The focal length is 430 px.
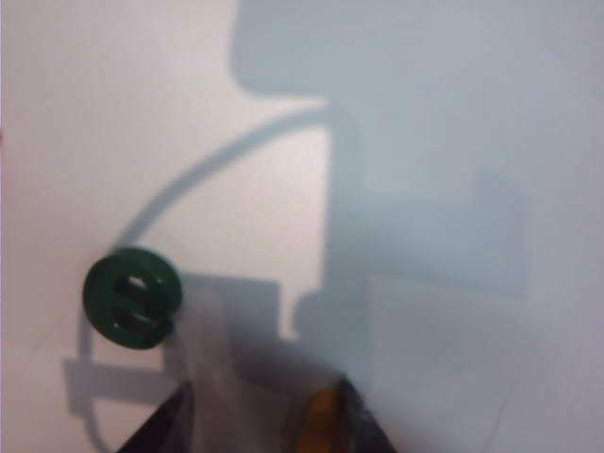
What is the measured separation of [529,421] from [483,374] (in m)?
0.02

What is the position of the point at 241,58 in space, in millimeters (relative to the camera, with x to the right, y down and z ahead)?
(-13, -33, 86)

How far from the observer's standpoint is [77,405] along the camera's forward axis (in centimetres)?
11.8

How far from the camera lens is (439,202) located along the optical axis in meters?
0.09

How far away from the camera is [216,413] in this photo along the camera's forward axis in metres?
0.11

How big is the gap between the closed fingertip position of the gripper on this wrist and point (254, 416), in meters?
0.02

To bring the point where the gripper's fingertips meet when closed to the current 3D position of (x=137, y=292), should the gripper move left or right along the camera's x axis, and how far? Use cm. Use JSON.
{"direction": "left", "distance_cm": 3.1}

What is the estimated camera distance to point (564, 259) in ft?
0.28

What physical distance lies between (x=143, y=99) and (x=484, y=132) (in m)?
0.07

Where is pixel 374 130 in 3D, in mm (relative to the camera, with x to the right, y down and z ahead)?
(13, -19, 85)

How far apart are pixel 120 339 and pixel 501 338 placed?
0.285 ft

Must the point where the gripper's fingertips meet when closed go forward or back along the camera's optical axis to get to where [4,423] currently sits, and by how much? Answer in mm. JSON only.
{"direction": "forward", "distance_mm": 29}

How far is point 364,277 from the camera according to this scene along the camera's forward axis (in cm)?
9.4

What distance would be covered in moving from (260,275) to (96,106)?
0.05m

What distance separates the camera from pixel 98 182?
0.324ft

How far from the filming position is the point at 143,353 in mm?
109

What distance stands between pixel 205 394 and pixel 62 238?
5.2 centimetres

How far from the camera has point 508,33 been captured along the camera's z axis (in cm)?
7.6

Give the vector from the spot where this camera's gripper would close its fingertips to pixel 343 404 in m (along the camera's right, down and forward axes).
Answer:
(0.017, 0.004, 0.004)

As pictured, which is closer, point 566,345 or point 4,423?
point 566,345

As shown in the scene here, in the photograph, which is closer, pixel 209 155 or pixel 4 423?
pixel 209 155

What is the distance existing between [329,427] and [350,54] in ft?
0.26

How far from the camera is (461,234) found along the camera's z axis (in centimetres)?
8.7

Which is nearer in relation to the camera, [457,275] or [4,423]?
[457,275]

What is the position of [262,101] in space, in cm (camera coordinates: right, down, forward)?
(-0.9, -2.5, 8.7)
